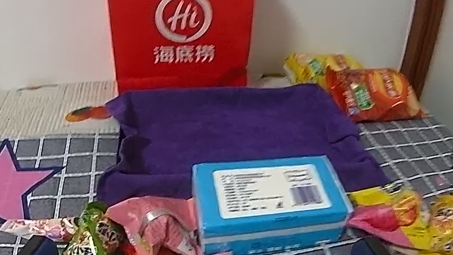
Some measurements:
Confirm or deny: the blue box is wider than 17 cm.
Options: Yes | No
No
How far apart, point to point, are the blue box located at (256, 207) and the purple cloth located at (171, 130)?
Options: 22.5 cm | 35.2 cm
22.5 cm
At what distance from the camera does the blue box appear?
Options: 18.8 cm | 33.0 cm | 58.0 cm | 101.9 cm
33.0 cm
